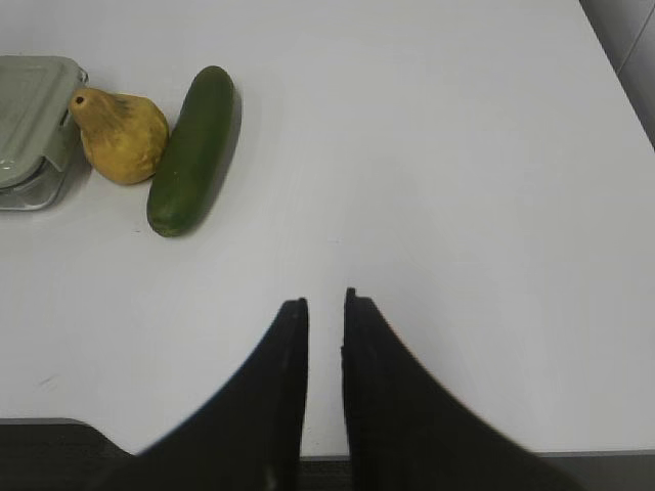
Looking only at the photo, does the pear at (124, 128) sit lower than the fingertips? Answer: No
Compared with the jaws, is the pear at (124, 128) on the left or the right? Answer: Left
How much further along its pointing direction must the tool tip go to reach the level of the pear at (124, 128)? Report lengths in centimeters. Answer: Around 28.2 cm
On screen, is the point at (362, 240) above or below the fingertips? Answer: Above
